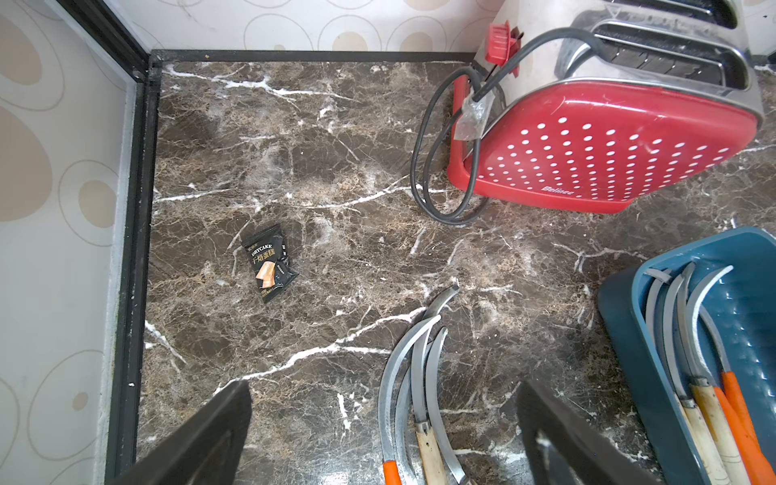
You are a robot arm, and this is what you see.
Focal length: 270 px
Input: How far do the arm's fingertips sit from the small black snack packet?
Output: 285 mm
